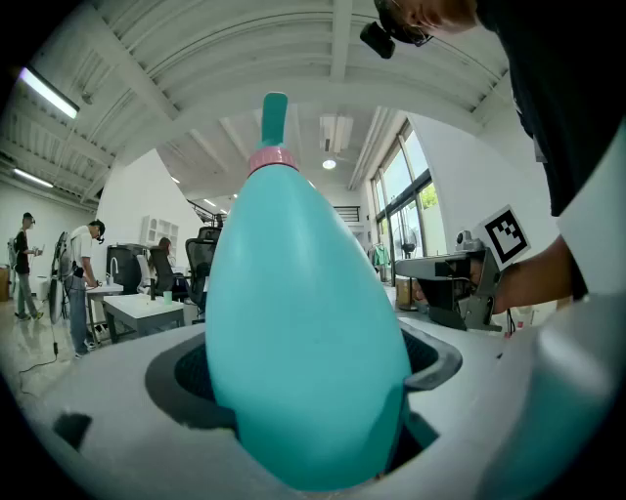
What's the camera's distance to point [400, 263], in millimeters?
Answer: 185 mm, roughly.
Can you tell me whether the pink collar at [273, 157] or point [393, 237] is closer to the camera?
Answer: Pretty sure it's the pink collar at [273, 157].
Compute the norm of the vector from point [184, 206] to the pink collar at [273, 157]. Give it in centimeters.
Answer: I get 496.7 cm.
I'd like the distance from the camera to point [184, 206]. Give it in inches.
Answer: 130.2 in from the camera.
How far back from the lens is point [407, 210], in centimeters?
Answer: It's roughly 367.1 cm from the lens.
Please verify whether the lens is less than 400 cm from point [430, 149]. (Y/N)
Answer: Y
